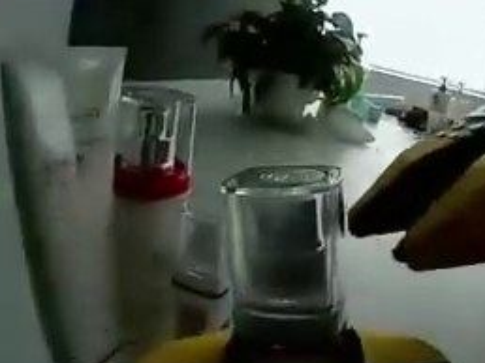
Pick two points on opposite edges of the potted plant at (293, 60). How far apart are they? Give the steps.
Physical span: about 29.9 cm
Endpoints: (246, 9), (332, 104)
Span in the image = sqrt((332 - 246)^2 + (104 - 9)^2) = 128 px
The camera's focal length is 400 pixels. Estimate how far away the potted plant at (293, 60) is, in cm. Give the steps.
Distance = focal length * physical span / span in the image = 400 * 29.9 / 128 = 93.4 cm
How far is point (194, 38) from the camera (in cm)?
275.3
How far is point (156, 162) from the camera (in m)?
0.18
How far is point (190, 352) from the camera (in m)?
0.09
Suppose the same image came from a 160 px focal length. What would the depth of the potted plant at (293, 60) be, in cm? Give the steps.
Distance = focal length * physical span / span in the image = 160 * 29.9 / 128 = 37.4 cm
